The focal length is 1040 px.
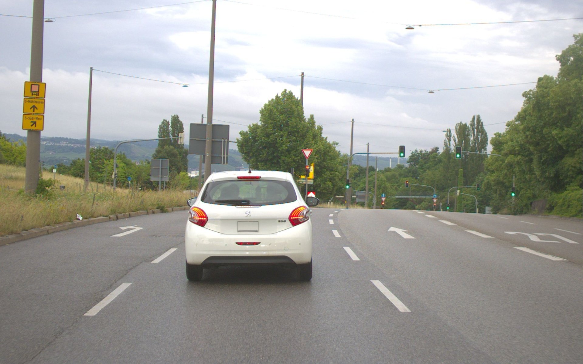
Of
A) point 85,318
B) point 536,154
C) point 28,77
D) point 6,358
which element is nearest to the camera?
point 6,358

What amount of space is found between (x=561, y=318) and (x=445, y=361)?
2.84 metres

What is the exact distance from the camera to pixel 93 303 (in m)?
11.5

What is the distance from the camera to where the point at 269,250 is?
41.4 feet

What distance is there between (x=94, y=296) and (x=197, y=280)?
4.27ft

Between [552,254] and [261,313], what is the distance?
9.71 meters

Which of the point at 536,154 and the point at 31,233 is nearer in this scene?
the point at 31,233

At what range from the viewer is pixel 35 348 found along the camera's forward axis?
869 centimetres

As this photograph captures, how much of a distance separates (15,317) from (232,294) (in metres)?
2.84

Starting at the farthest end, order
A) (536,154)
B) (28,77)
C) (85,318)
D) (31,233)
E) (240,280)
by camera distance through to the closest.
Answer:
(536,154)
(28,77)
(31,233)
(240,280)
(85,318)

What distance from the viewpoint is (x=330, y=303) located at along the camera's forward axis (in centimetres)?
1196

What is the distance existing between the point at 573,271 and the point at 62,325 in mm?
8648

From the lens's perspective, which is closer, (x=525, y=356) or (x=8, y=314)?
(x=525, y=356)

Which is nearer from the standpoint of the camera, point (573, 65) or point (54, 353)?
point (54, 353)

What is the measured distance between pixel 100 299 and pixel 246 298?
1674mm

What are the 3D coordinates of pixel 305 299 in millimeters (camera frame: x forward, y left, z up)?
(12473, -185, -1441)

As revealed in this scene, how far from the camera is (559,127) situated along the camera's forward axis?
178 feet

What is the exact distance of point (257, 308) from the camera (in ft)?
37.1

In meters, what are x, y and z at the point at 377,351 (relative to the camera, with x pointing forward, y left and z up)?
(8.72, -0.73, -1.44)

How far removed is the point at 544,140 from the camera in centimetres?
5476

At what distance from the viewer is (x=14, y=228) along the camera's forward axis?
21.2m

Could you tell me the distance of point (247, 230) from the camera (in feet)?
41.6

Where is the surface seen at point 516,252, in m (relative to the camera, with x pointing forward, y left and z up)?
(19.06, -4.15, -1.36)
